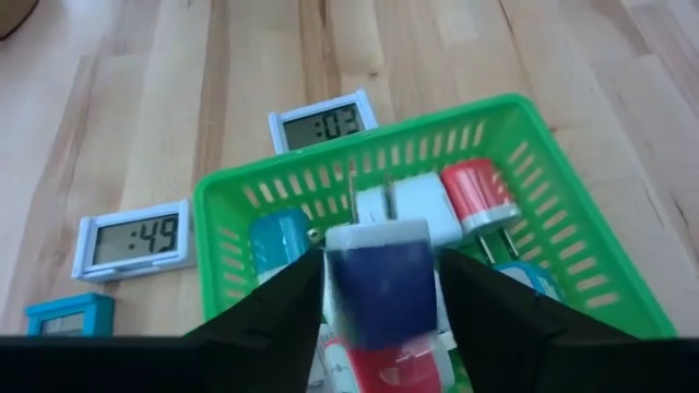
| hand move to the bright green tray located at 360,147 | 0.7 cm to the left / 2.4 cm up / 5.8 cm forward |
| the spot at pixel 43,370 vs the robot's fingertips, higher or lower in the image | lower |
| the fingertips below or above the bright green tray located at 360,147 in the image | below |
